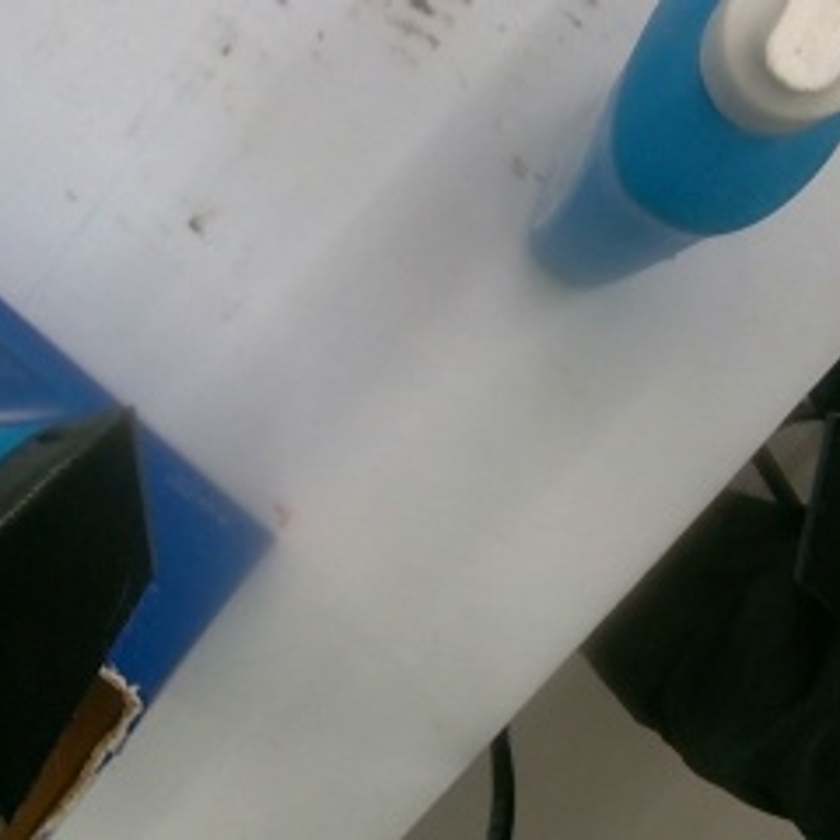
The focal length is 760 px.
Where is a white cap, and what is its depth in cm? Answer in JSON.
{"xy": [792, 54], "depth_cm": 13.7}
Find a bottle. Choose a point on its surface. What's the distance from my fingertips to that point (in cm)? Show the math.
Where the fingertips would meet: at (464, 471), depth ≈ 11.4 cm
Bottle: at (750, 71), depth ≈ 14.4 cm
Forward = object depth - fingertip depth = 14.4 - 11.4 = 3.0 cm
Right of the fingertips ≈ 5.7 cm
Down from the fingertips ≈ -7.4 cm
Distance = √(forward² + right² + down²) = √(3.0² + 5.7² + (-7.4)²) = 9.8 cm
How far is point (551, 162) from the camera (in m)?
0.329
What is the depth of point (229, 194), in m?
0.336
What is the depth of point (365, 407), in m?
0.344
